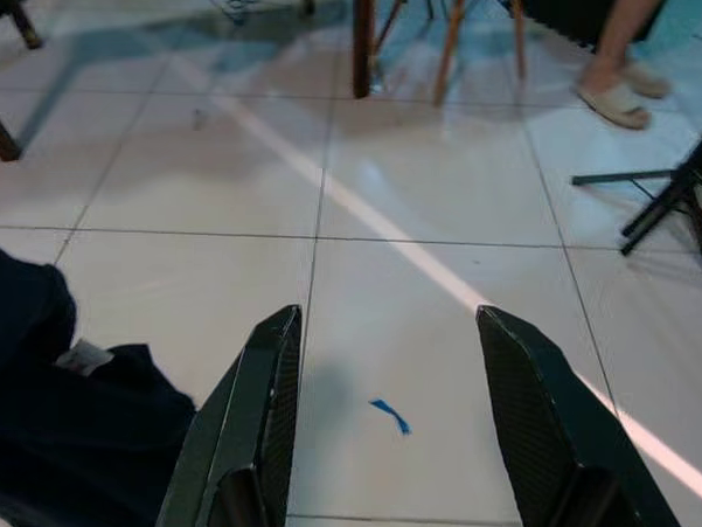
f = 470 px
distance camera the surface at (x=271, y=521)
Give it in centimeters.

7.3 centimeters.

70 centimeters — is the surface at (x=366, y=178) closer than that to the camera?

No.

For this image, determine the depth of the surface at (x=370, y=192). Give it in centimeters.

115.1 centimeters.

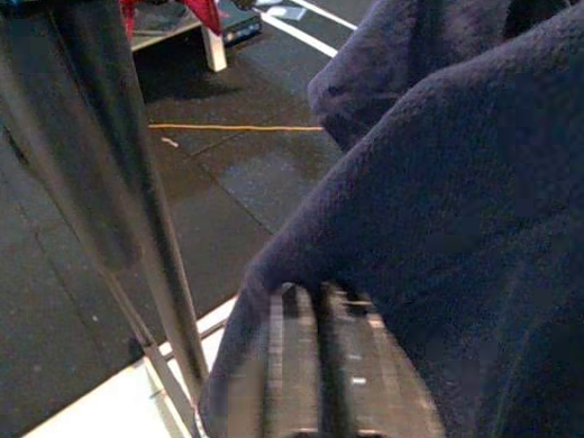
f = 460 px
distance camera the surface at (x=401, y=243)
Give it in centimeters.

9.4 centimeters.

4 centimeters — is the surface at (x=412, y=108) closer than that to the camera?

No.

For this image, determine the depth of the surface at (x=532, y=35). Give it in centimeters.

8.5 centimeters.

